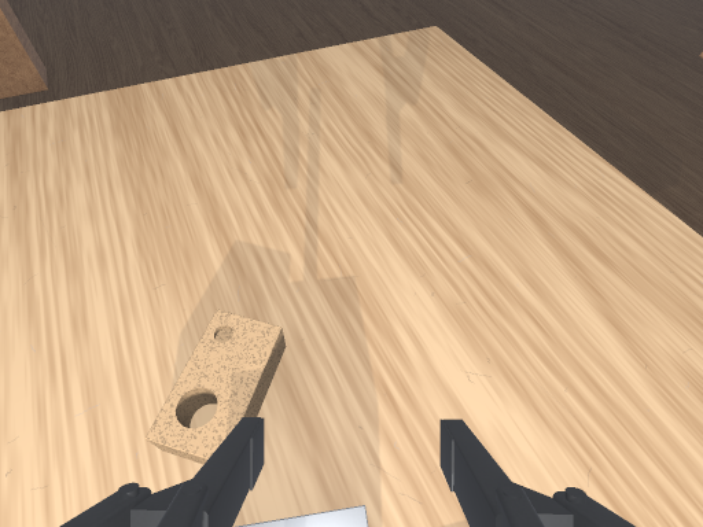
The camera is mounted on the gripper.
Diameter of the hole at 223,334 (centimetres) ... 1.1 centimeters
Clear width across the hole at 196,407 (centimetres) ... 2.1 centimeters
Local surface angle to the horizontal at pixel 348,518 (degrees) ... 0 degrees
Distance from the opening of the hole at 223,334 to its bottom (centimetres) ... 0.4 centimeters
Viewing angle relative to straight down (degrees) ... 36 degrees
